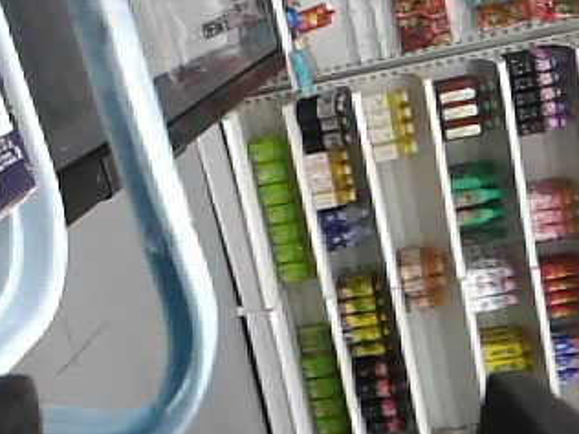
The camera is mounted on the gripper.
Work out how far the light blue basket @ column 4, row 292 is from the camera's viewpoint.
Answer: Approx. 32 cm
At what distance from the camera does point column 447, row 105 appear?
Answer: Approx. 386 cm
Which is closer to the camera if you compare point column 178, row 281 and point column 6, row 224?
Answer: Point column 178, row 281
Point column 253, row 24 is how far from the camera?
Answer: Approx. 150 cm
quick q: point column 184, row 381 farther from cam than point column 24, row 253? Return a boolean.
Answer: False
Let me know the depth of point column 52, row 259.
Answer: Approx. 33 cm
